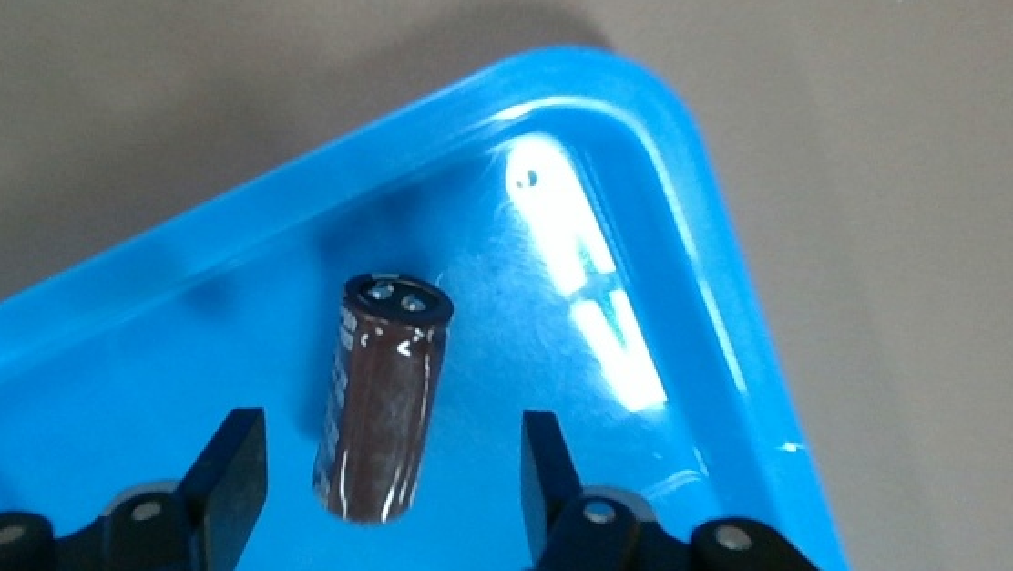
open gripper how much for the dark brown capacitor at (396, 316)? Give it in millimetres. 25
Need the dark brown capacitor at (396, 316)'s length. Give it in millimetres. 64
